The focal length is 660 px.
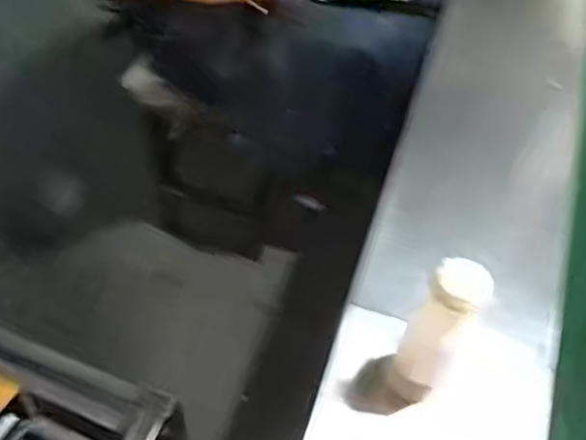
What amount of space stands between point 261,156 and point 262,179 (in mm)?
51

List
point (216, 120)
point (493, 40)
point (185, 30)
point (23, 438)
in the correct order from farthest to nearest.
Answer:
point (216, 120) → point (185, 30) → point (23, 438) → point (493, 40)

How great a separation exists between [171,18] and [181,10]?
25 millimetres

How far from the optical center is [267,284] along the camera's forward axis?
1447 mm

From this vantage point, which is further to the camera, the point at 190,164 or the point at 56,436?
the point at 190,164

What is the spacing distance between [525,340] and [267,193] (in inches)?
32.07

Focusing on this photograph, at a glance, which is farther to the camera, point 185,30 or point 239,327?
point 239,327

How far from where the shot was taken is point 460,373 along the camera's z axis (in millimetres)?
696

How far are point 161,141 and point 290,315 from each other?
1.537 feet

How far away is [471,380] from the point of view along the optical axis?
694 millimetres

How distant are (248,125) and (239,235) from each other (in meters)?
0.242

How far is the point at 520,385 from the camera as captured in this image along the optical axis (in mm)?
691

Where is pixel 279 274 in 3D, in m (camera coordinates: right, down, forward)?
(-0.030, 0.121, 1.445)

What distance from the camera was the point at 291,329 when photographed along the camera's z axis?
1.425 meters

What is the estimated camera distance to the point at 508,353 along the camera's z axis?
0.706 m

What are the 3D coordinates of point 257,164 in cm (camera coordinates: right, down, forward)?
(-7.9, -12.2, 143.3)

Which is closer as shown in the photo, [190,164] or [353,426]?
[353,426]

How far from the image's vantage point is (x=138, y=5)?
1202 millimetres

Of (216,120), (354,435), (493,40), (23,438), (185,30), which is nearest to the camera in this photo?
(354,435)

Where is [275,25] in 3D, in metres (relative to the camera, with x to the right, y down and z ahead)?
(-0.035, -0.387, 1.307)

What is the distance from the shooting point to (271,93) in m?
1.373

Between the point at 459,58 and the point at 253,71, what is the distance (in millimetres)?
537

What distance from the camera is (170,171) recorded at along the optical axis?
56.05 inches
